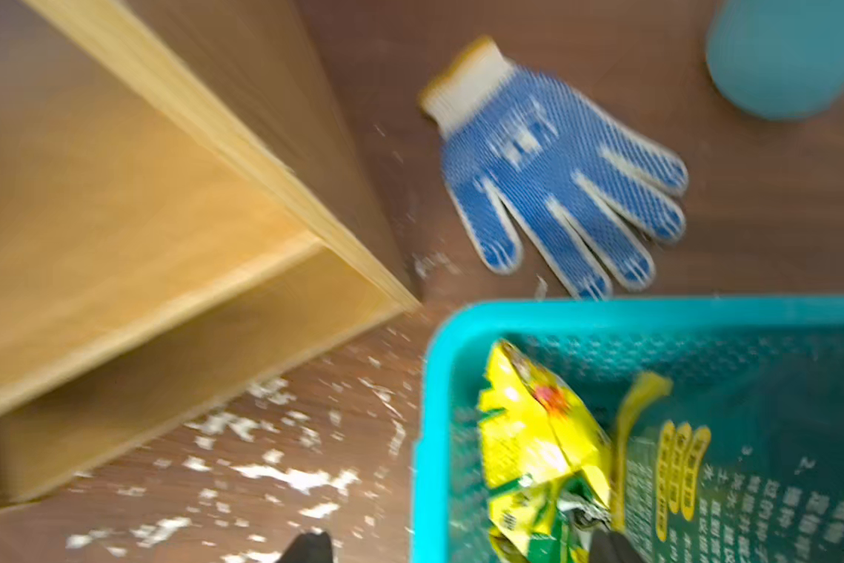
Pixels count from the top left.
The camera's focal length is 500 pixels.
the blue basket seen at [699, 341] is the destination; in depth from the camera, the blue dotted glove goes closer
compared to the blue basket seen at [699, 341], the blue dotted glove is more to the left in this shot.
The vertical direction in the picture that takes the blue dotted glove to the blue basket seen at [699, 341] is down.
